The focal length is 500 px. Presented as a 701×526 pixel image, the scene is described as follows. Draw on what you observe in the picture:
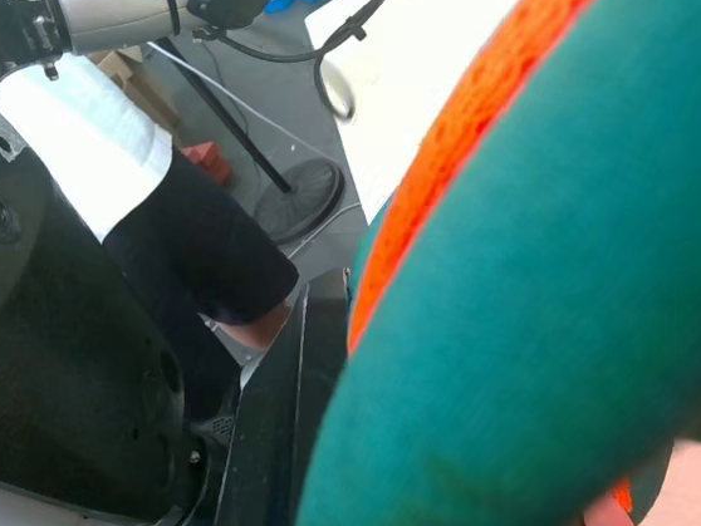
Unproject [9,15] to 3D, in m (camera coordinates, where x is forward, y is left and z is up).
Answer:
(0.278, 0.197, 0.143)

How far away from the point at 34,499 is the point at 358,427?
0.585ft

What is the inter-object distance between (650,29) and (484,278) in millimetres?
26

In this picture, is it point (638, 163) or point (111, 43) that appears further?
point (111, 43)

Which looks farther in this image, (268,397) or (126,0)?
(126,0)

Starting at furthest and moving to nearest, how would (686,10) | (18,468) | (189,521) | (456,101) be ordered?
1. (189,521)
2. (18,468)
3. (456,101)
4. (686,10)

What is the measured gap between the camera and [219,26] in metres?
0.330

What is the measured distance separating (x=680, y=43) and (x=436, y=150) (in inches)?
1.05

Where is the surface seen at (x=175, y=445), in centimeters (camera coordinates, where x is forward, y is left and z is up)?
(28.2, 10.1, -10.6)

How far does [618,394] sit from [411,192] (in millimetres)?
33

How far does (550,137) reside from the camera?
0.158 ft

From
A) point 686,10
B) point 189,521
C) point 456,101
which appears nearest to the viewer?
point 686,10

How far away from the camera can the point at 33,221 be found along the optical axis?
214mm

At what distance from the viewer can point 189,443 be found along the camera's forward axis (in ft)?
1.016

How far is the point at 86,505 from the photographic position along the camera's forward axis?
0.200 meters

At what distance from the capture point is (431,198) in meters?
0.060

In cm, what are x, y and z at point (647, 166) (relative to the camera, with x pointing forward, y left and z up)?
(4.4, -2.6, 0.9)

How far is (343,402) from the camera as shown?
6.2 centimetres

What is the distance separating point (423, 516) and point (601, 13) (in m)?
0.055

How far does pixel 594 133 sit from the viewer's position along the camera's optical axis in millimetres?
46

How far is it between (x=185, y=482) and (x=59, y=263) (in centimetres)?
15.3

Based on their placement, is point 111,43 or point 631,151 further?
point 111,43

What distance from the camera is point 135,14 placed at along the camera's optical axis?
312mm
